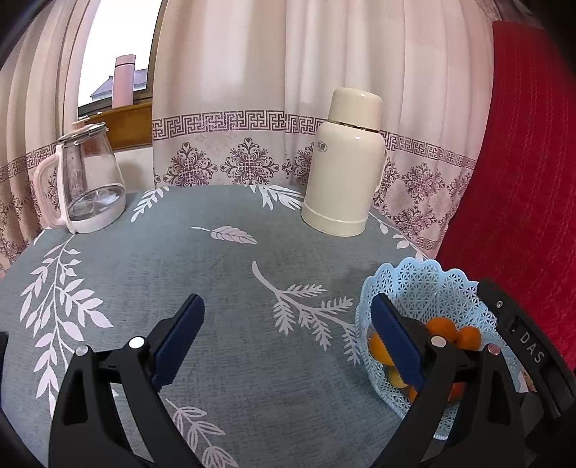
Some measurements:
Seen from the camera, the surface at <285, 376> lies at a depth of 16.3 centimetres.
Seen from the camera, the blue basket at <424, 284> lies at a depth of 23.4 centimetres.
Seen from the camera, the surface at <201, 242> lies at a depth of 30.5 centimetres.
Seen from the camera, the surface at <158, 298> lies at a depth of 21.2 centimetres.
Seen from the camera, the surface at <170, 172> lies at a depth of 45.9 centimetres.
